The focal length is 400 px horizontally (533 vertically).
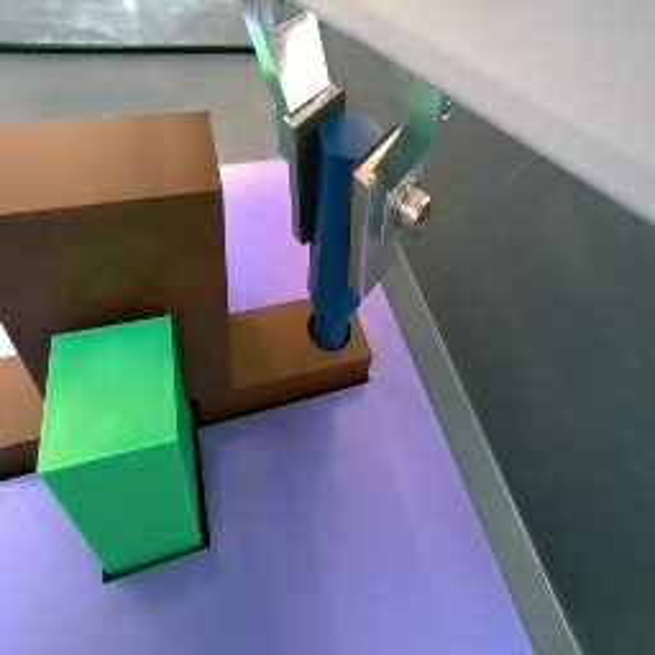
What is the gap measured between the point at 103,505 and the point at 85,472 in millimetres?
14

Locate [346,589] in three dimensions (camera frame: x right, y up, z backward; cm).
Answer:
(0.9, -6.6, -13.3)

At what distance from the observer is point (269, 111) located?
381 mm

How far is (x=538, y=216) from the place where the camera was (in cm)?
21.1

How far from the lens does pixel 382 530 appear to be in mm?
144

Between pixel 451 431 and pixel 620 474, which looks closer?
pixel 620 474

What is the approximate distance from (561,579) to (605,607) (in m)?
0.02

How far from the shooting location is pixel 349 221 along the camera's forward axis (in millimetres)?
131

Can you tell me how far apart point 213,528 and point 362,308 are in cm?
10.2

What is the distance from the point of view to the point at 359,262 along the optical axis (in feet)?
0.44

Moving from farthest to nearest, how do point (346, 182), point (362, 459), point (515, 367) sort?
point (515, 367) > point (362, 459) > point (346, 182)

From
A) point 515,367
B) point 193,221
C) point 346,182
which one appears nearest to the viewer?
point 193,221

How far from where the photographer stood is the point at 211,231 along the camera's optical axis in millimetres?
107

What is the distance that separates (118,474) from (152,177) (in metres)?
0.06

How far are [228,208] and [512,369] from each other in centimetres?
17.0

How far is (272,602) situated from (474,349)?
16.7 centimetres

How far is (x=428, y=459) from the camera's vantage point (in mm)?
160

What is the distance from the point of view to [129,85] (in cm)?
37.2

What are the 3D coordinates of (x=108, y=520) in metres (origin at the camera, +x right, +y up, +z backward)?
(-0.058, -0.040, -0.109)

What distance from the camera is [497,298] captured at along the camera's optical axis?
0.753 ft

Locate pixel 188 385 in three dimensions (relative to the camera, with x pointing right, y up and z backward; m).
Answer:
(-0.046, -0.015, -0.139)

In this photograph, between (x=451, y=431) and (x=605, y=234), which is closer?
(x=605, y=234)

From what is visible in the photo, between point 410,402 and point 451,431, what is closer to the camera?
point 410,402
